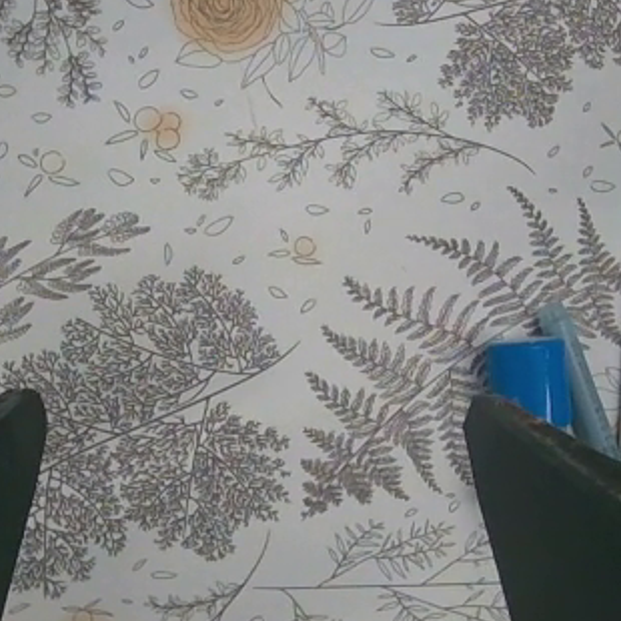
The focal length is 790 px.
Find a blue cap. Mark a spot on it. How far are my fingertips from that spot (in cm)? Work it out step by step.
Where the fingertips would meet: pixel (253, 409), depth ~ 14.9 cm
Blue cap: pixel (523, 367), depth ~ 27.4 cm
Ahead = object depth - fingertip depth = 27.4 - 14.9 = 12.5 cm
Right of the fingertips ~ 9.3 cm
Down from the fingertips ~ 0.1 cm
Distance = sqrt(ahead**2 + right**2 + down**2) = sqrt(12.5**2 + 9.3**2 + 0.1**2) = 15.6 cm
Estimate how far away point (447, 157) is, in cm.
29.2
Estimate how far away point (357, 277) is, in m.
0.291
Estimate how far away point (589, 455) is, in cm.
10.8
